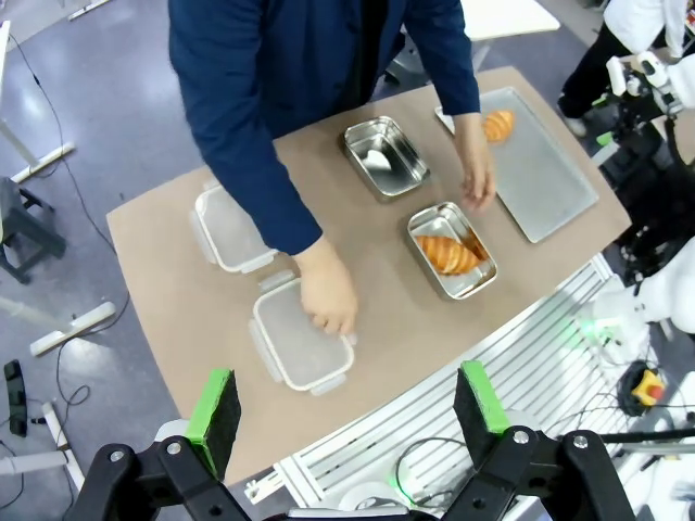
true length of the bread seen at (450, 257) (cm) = 10.3
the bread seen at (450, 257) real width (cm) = 6.8
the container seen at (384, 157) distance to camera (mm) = 854
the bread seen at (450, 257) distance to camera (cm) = 74.4
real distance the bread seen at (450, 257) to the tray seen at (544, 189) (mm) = 373
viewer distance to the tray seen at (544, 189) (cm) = 89.0
